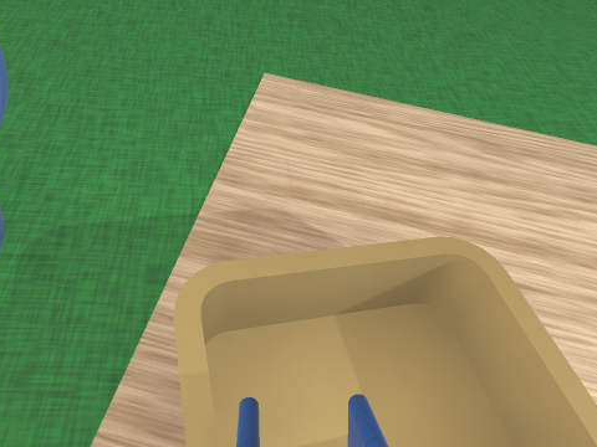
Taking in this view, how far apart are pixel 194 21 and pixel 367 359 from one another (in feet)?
0.87

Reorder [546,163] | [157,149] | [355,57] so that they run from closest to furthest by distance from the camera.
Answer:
[157,149], [546,163], [355,57]

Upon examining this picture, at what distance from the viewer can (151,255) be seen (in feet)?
0.59

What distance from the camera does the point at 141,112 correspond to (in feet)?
0.79

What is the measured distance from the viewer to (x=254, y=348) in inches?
6.18

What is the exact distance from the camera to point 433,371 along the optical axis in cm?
16.3

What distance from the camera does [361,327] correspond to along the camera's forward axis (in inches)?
6.68

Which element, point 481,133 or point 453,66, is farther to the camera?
point 453,66

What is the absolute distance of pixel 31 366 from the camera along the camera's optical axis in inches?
5.65

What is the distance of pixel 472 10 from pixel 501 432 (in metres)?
0.36

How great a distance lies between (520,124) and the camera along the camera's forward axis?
287 mm

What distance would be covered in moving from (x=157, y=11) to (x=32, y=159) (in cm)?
16.9

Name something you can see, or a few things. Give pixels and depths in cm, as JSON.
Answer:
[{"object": "tray", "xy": [382, 343], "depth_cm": 16.7}]

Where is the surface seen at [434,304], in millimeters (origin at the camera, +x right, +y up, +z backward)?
(53, -32, -179)

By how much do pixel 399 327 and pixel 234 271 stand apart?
72 millimetres

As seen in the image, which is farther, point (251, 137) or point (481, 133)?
point (481, 133)

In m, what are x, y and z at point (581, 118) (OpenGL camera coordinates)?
(0.181, 0.068, -0.303)

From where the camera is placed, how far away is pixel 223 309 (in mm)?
147
